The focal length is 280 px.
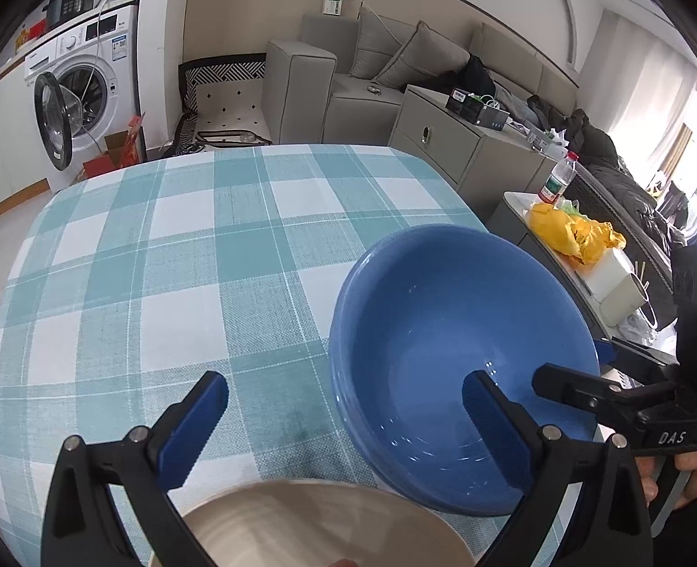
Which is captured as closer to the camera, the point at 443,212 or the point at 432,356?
the point at 432,356

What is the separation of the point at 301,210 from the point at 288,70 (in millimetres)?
876

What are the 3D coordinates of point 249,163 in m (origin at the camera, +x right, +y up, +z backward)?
(-0.139, 0.170, -0.354)

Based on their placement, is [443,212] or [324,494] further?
[443,212]

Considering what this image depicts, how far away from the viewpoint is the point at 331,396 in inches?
7.59

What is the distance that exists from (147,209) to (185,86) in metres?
1.542

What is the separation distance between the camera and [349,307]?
0.128 m

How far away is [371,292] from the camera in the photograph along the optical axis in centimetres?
14.2

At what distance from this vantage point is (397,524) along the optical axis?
11.8 cm

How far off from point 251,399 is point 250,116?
5.905 ft

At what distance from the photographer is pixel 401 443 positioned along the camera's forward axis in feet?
0.468

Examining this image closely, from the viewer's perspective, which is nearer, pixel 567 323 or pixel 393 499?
pixel 393 499

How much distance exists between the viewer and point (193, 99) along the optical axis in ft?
4.084

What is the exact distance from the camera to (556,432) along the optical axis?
0.060m

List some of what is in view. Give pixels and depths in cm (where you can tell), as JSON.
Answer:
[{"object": "checked tablecloth", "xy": [187, 261], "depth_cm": 23.6}, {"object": "blue bowl", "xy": [458, 349], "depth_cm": 18.6}, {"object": "cream plate", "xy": [311, 532], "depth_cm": 12.0}, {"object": "washing machine", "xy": [77, 101]}, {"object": "grey cabinet", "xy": [449, 137], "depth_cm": 72.6}, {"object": "yellow bag", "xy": [573, 234]}]

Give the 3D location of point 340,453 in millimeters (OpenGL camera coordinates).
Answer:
(-5, -116, -168)

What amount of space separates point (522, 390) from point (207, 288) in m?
0.262

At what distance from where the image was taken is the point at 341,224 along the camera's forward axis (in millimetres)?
309
